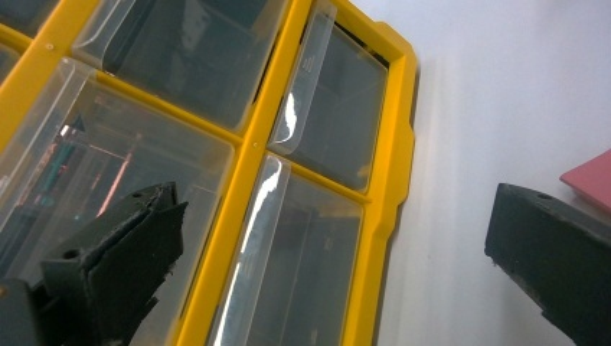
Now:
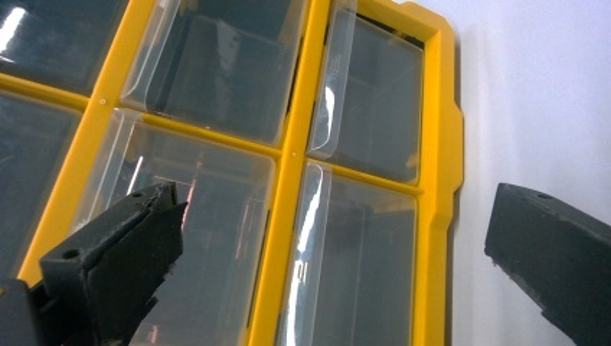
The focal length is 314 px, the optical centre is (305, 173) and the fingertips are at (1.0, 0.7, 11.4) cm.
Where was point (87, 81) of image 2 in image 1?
[31, 19]
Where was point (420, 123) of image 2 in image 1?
[375, 137]
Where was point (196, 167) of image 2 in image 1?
[135, 140]
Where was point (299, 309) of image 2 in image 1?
[238, 303]
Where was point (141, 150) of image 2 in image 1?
[83, 111]
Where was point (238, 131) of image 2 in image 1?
[200, 111]
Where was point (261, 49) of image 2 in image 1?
[230, 35]
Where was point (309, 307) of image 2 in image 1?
[249, 302]
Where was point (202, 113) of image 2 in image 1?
[160, 84]
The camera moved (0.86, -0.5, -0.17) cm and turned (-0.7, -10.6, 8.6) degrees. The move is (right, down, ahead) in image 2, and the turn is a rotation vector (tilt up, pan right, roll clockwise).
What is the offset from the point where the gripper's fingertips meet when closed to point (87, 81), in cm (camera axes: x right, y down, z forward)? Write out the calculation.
Match in image 1: (31, 19)
Lens distortion: small, but the parallax is too slight for a reliable depth
Estimated depth ≈ 15.0 cm
Right of the camera ≈ -10.6 cm
Down from the camera ≈ -4.4 cm
From the fingertips = (right, down, depth) - fingertips = (-10.6, -4.4, 15.0) - (1.0, 0.7, 11.4) = (-11.6, -5.1, 3.6) cm
Is that point where the fingertips would close? no
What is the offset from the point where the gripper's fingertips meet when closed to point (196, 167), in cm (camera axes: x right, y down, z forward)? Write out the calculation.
Match in image 1: (135, 140)
Lens distortion: small
With the camera's turn undone = (135, 140) rotated by (0.7, 10.6, -8.6) degrees = (201, 159)
Shift in y = 159 - 167 = -8 px, too small to triangulate
Estimated depth ≈ 15.9 cm
Right of the camera = (x - centre x) · depth / focal length = (196 - 305) · 15.9 / 314 = -5.5 cm
Down from the camera = (y - centre y) · depth / focal length = (167 - 173) · 15.9 / 314 = -0.3 cm
From the fingertips = (right, down, depth) - fingertips = (-5.5, -0.3, 15.9) - (1.0, 0.7, 11.4) = (-6.5, -1.0, 4.5) cm
Is that point where the fingertips would close? no
